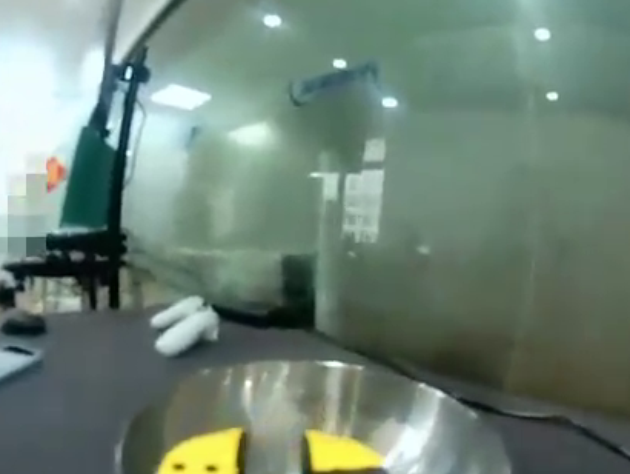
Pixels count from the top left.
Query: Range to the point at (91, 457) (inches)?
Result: 6.5 inches
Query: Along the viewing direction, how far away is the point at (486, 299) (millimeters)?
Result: 428 millimeters
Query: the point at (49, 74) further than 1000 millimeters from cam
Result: yes
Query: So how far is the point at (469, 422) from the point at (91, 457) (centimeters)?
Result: 28.0 centimeters
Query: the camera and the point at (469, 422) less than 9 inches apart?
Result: yes
